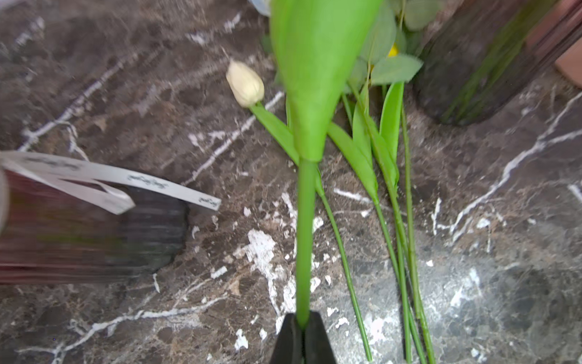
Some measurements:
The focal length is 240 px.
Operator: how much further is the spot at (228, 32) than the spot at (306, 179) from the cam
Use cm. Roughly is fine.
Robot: 24
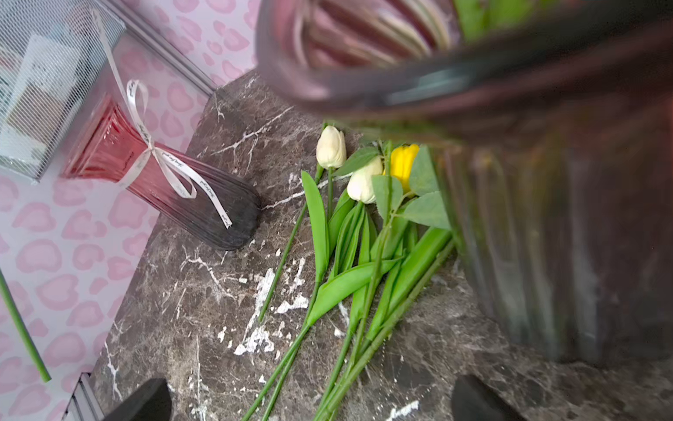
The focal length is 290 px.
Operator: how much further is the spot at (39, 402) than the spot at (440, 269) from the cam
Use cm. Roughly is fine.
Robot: 28
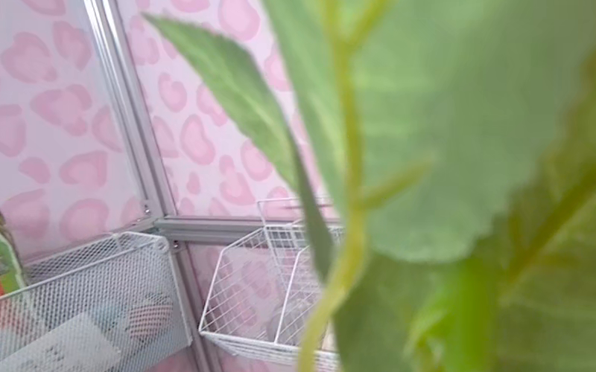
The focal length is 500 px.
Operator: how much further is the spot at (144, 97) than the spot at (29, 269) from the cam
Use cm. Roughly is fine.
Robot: 12
